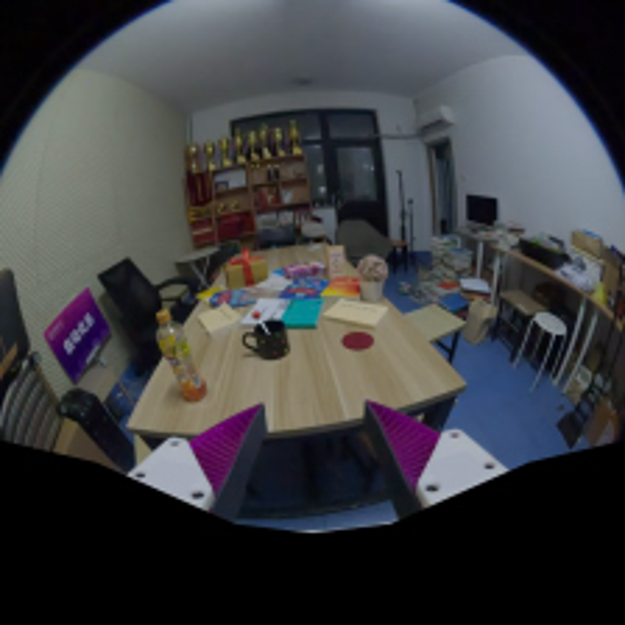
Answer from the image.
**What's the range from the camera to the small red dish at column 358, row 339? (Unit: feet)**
2.3 ft

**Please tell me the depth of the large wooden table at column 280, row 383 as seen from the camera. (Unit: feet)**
1.8 ft

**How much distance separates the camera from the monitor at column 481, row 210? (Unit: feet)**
7.4 ft

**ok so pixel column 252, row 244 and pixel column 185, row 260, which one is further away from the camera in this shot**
pixel column 252, row 244

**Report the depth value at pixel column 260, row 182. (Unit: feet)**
10.1 ft

